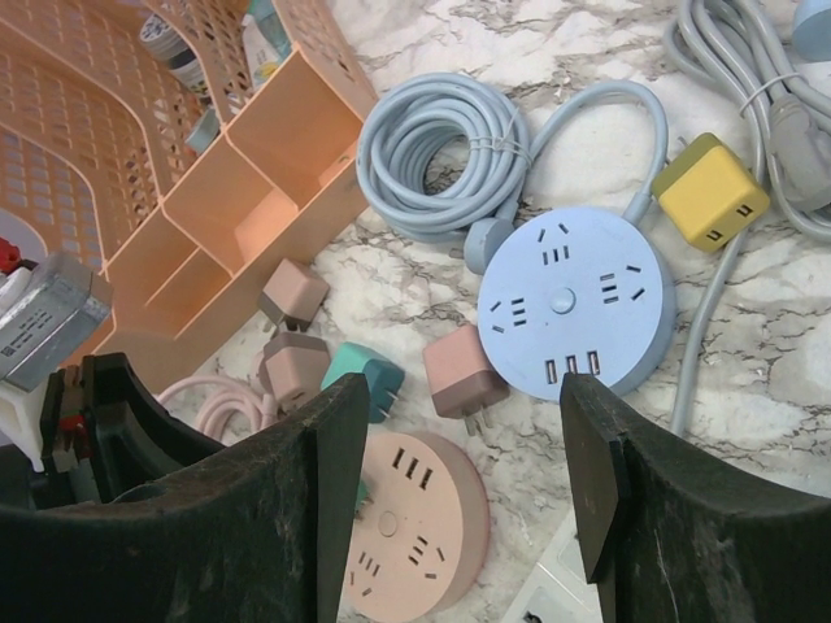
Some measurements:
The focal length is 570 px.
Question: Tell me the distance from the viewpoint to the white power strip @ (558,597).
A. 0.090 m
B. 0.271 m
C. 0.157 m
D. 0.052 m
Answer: B.

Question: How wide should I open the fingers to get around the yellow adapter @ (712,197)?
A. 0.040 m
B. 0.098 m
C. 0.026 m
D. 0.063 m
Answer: A.

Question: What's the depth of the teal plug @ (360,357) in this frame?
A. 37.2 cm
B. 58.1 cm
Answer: A.

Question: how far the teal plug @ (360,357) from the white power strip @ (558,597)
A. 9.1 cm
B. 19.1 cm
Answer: B.

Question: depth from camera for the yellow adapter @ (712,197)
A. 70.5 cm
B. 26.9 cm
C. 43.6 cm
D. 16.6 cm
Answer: B.

